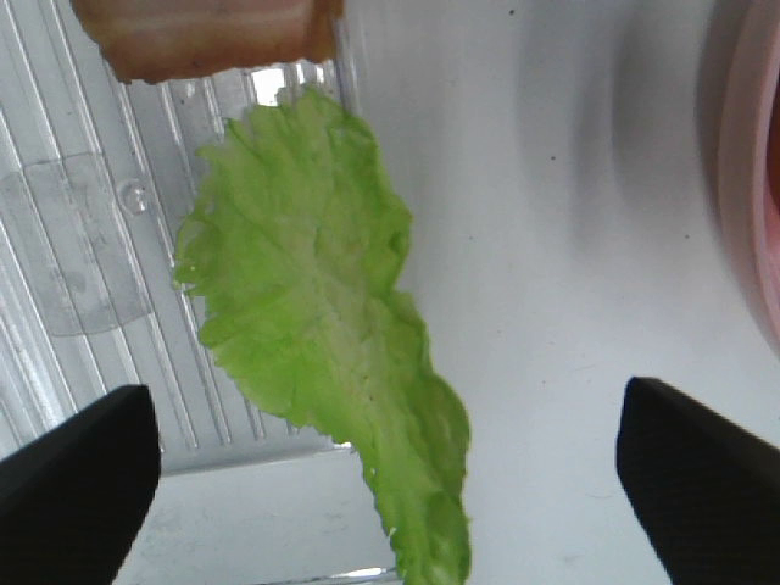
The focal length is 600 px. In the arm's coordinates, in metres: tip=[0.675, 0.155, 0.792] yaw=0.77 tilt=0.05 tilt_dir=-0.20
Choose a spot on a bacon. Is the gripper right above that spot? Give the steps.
Bacon: at (152, 42)
Going straight down, the gripper lands at: (383, 374)
Gap right in the image: about -0.055 m
Gap up in the image: about 0.068 m
Image right, in the arm's axes = (cos(yaw), sin(yaw)) = (cos(0.77), sin(0.77)) = (0.718, 0.696)
Image up, in the arm's axes = (-sin(yaw), cos(yaw)) = (-0.696, 0.718)
Move = gap right * image right + gap up * image up = -0.055 * (0.718, 0.696) + 0.068 * (-0.696, 0.718) = (-0.087, 0.011) m
Target = tip + move = (0.675, 0.155) + (-0.087, 0.011) = (0.588, 0.166) m
Length of the move = sqrt((-0.087)^2 + 0.011^2) = 0.088 m
Lined up (within 0.02 m)? 0.088 >= 0.02, so no
